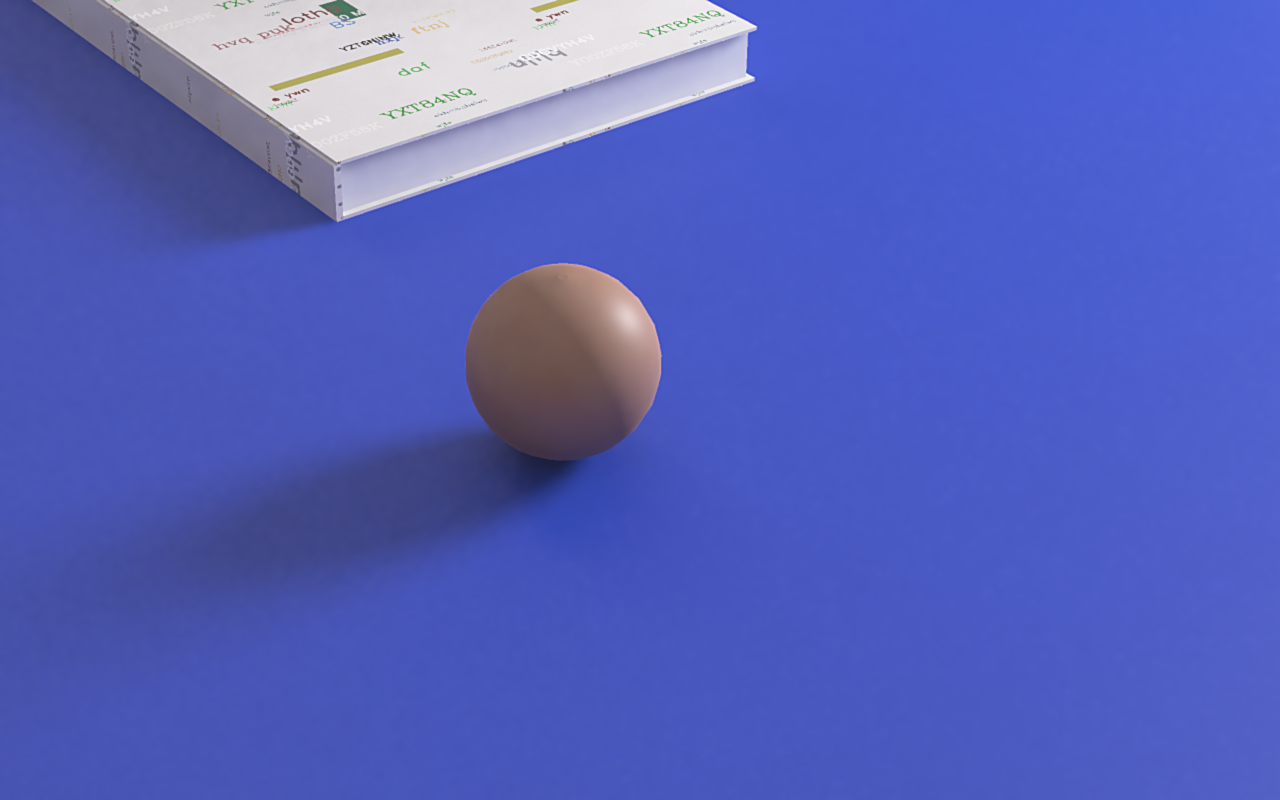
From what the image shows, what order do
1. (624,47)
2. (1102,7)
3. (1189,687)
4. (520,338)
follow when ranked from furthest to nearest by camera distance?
(1102,7)
(624,47)
(520,338)
(1189,687)

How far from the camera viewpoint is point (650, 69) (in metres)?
0.676

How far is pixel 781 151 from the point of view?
26.16 inches

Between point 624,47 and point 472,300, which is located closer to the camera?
point 472,300

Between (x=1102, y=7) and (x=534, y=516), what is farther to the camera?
(x=1102, y=7)

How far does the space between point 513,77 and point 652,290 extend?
9.3cm

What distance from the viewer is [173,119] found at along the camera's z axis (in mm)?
675

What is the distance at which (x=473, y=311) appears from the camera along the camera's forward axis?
591 millimetres

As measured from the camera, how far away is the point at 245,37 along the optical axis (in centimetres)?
68.0

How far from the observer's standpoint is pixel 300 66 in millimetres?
665

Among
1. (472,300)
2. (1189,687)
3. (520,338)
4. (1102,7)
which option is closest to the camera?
(1189,687)

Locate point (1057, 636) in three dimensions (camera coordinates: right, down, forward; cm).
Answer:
(8.4, 4.7, 48.9)

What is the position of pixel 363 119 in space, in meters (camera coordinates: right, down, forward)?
(-0.072, -0.073, 0.639)

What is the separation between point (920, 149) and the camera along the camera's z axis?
2.188 feet

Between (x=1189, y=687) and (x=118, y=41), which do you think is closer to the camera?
(x=1189, y=687)

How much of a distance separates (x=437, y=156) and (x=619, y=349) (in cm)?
14.6

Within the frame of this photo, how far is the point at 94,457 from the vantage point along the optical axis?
53.6 cm

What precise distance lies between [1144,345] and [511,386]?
0.535 feet

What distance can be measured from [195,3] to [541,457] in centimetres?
23.7

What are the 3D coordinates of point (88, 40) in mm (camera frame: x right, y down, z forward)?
(-162, -105, 716)

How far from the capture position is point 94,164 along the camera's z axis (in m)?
0.652

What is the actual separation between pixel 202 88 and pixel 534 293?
0.614ft

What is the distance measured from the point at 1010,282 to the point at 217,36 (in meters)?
0.234
